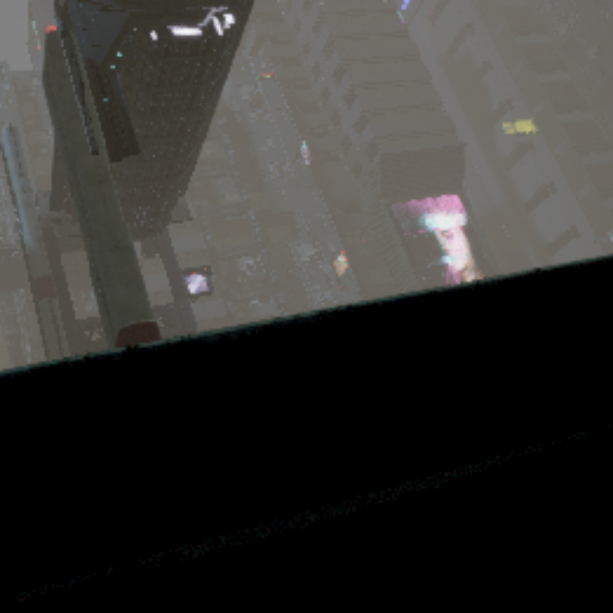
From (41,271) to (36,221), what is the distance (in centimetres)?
252

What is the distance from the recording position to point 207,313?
58274 mm

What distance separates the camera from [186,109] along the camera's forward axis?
24001 mm

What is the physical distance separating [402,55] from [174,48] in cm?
5876

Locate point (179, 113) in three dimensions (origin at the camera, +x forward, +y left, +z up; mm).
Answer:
(23744, 4192, 6240)

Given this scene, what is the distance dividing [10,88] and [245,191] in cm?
2225

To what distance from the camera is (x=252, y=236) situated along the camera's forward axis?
69.2 m

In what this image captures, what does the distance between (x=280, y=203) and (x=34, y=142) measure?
22.5 meters

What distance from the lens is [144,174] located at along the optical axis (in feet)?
86.7

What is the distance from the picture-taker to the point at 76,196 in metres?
17.8

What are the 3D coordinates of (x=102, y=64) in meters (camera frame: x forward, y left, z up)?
(18.60, 5.29, 6.21)

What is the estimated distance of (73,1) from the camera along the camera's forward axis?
19040mm

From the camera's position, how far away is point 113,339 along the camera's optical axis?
53.7 feet

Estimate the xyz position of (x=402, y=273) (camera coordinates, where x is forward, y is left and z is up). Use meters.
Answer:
(69.50, -8.22, 3.14)

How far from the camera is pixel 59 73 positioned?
17.3 metres

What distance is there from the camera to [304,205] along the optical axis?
69.5 m
